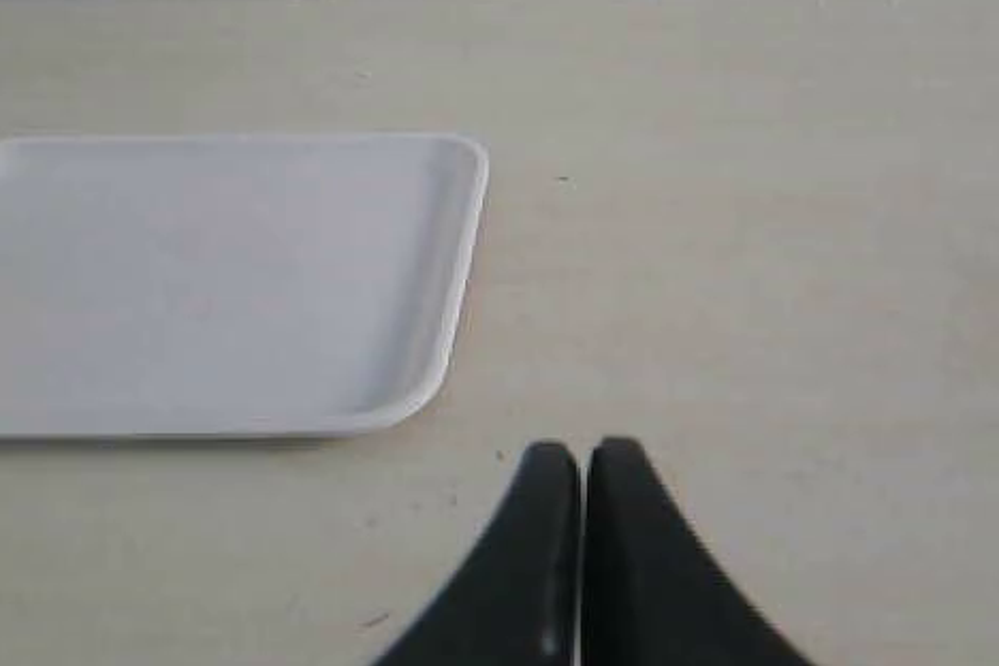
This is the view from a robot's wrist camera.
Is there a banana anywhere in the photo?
No, there is no banana in the photo.
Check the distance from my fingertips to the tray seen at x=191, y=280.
35.8 cm
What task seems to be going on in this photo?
Unclear; perhaps moving toward a tray
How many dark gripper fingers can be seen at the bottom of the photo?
There are two dark gripper fingers.
